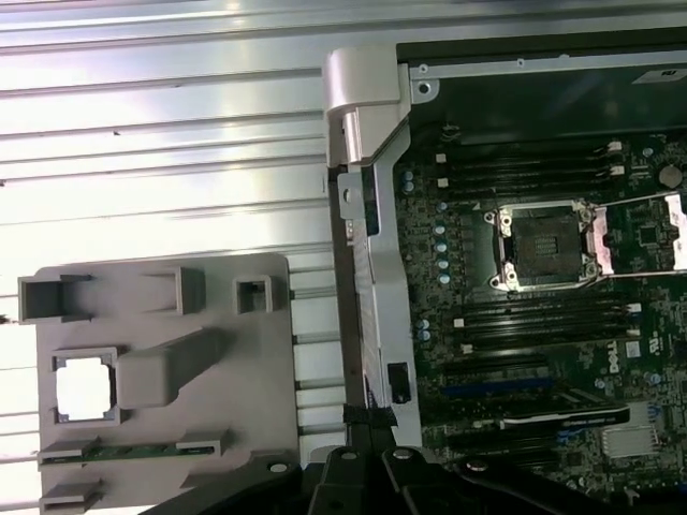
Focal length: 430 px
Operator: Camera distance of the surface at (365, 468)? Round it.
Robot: 10 cm.
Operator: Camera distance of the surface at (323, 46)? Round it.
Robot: 38 cm.
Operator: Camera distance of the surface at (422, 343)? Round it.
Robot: 36 cm.
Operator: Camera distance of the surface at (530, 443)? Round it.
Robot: 35 cm.
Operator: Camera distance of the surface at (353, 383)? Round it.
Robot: 36 cm.
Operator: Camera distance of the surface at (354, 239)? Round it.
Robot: 32 cm.
